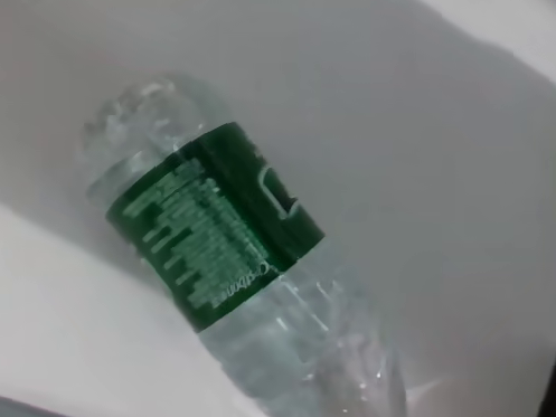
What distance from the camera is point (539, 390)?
0.317 m

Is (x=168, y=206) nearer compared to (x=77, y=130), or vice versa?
(x=168, y=206)

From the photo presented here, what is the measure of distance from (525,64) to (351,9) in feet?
0.368

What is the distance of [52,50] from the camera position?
0.923 ft

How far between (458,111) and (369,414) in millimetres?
185

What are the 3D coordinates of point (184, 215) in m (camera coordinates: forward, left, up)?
(0.224, 0.031, -0.002)

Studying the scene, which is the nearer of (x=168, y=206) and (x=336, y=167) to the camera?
(x=168, y=206)

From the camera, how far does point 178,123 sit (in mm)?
231

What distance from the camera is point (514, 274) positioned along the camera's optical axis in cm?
33.4

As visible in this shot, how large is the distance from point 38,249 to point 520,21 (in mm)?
301

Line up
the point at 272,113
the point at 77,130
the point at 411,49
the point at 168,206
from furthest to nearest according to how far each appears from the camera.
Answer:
1. the point at 411,49
2. the point at 272,113
3. the point at 77,130
4. the point at 168,206

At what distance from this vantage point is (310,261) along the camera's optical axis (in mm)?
231

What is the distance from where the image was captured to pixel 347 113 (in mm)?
328

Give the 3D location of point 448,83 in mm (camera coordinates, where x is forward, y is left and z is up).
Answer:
(360, -91, 67)

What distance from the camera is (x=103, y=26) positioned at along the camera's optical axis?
29.4 centimetres

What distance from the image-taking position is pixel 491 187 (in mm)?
348

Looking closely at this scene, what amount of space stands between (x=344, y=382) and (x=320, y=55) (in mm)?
171

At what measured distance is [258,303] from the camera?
0.223 metres

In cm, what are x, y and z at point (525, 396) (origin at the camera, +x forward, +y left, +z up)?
(31.3, -11.5, -8.7)

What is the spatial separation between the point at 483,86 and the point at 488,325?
0.134 metres

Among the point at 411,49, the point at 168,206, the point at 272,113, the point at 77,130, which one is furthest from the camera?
the point at 411,49

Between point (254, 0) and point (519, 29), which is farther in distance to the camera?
point (519, 29)

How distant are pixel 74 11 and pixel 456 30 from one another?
20.5 cm
